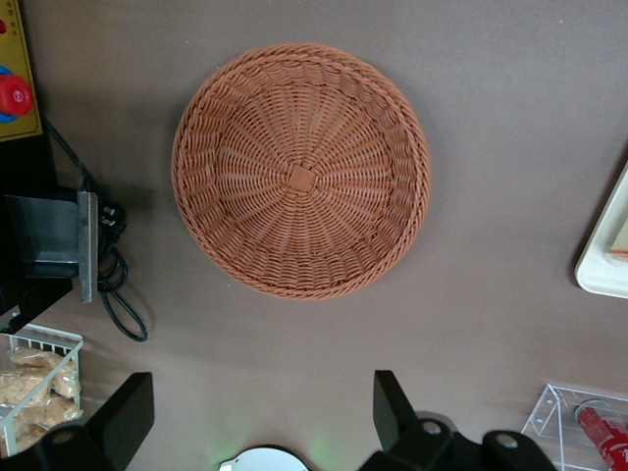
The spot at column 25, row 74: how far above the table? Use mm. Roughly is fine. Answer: 20 mm.
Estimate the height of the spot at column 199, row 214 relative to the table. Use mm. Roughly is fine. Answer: 42 mm.
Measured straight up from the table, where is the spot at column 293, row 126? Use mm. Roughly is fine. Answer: 16 mm.
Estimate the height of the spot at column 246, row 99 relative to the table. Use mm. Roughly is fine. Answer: 17 mm.
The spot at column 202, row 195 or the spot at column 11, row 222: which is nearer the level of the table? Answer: The spot at column 202, row 195.
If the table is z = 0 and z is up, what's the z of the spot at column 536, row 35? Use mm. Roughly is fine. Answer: 0 mm.
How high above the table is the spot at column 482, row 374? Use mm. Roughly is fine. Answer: 0 mm.
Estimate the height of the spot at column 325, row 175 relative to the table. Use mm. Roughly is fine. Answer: 16 mm.
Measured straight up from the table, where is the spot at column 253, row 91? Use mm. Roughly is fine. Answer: 21 mm.
